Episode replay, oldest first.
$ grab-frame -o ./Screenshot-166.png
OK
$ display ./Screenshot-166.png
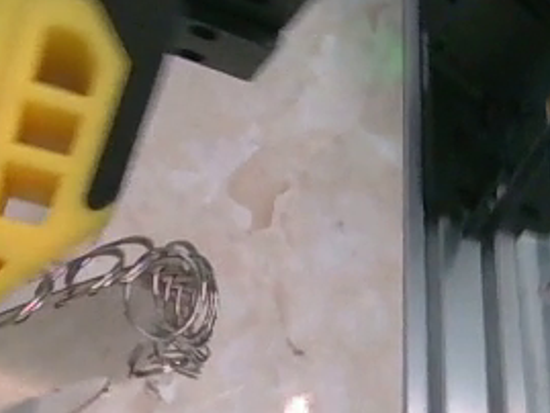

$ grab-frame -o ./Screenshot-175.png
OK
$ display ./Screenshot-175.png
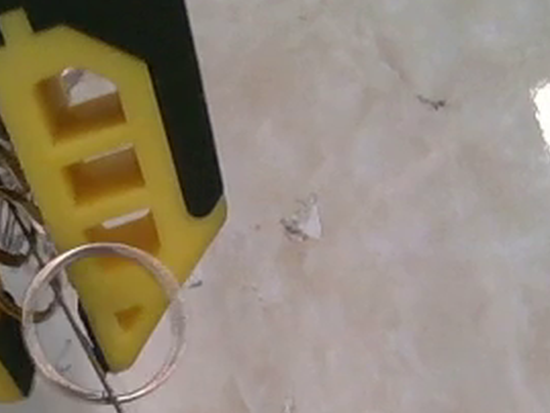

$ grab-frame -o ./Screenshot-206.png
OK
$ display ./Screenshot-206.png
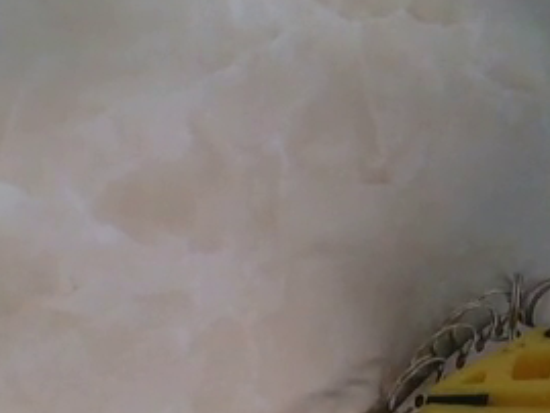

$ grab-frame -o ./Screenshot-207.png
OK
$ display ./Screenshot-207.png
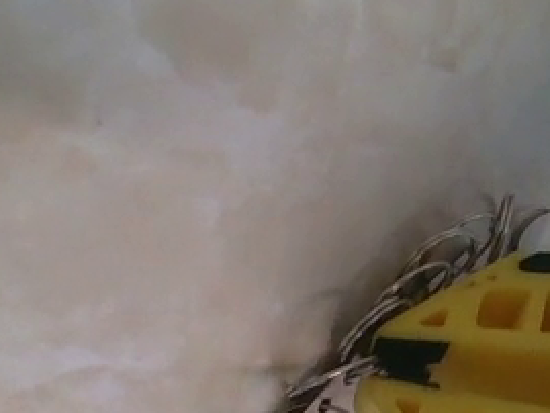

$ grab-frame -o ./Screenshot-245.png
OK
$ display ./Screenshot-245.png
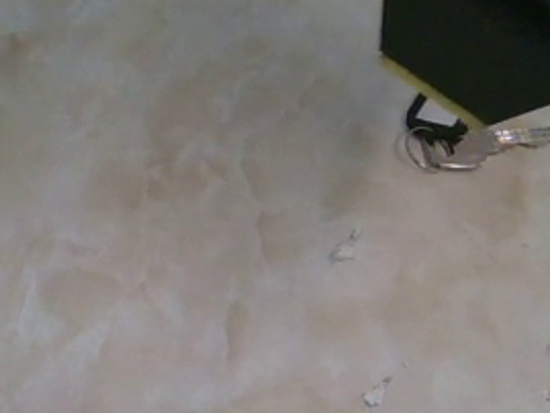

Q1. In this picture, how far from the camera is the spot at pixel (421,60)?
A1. 8.8 inches

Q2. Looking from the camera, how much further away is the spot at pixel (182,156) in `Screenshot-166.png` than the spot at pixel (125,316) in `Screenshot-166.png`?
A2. 7.5 inches

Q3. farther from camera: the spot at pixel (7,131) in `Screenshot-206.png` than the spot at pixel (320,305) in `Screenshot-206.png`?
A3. nope

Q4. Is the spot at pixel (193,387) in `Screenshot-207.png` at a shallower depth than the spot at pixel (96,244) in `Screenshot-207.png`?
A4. nope

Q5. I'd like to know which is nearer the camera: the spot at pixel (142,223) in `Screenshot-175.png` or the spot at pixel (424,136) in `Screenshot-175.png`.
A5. the spot at pixel (142,223) in `Screenshot-175.png`

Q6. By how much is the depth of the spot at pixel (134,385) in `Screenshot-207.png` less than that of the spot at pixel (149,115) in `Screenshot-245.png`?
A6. 5.8 inches

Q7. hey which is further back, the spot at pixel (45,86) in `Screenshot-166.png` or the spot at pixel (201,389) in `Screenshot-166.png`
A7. the spot at pixel (201,389) in `Screenshot-166.png`

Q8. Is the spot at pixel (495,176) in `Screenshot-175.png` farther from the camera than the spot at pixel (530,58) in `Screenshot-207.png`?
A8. yep

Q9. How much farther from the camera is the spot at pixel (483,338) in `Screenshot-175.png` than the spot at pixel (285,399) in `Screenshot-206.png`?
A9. 2.0 inches

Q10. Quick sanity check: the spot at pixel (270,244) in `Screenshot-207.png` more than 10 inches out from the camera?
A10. nope

